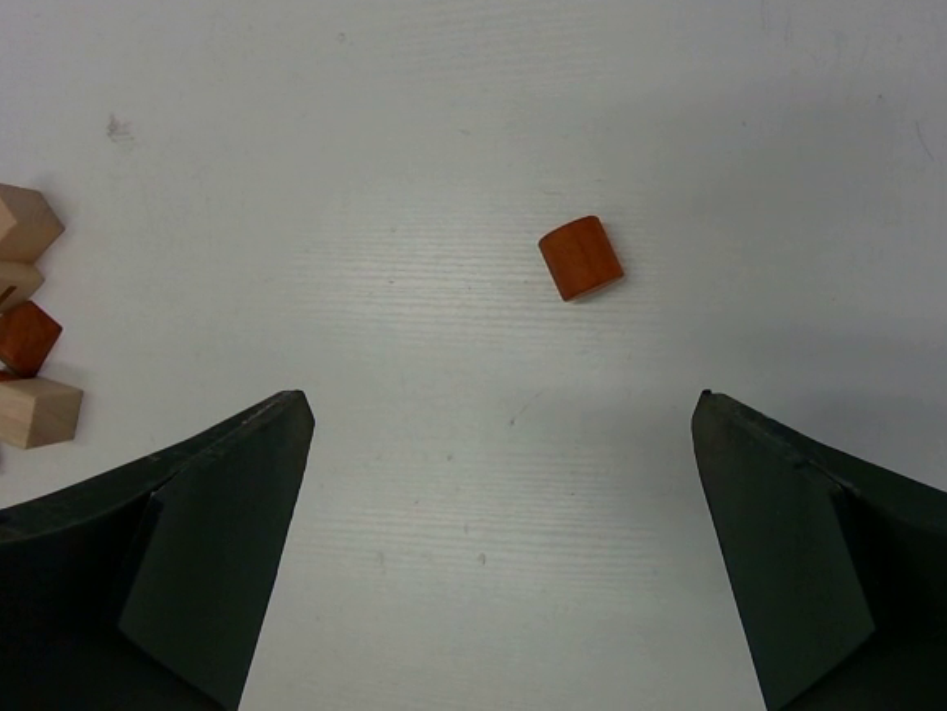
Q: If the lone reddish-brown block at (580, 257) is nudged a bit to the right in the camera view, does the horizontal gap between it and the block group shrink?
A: no
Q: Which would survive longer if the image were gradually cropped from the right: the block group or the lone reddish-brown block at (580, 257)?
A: the block group
